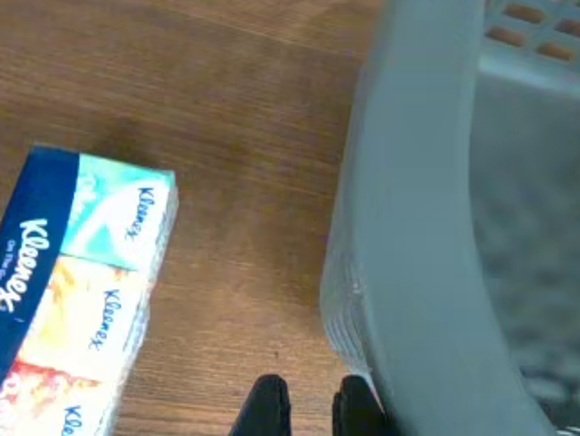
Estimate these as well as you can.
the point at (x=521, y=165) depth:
0.366 meters
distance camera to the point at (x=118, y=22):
0.391 meters
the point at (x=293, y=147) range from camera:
0.387 meters
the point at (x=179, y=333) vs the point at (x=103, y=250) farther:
the point at (x=179, y=333)
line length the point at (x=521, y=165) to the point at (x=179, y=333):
0.235 meters
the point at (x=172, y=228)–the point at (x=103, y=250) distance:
0.069 meters
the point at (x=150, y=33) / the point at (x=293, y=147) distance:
0.121 meters
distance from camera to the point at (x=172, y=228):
0.362 meters
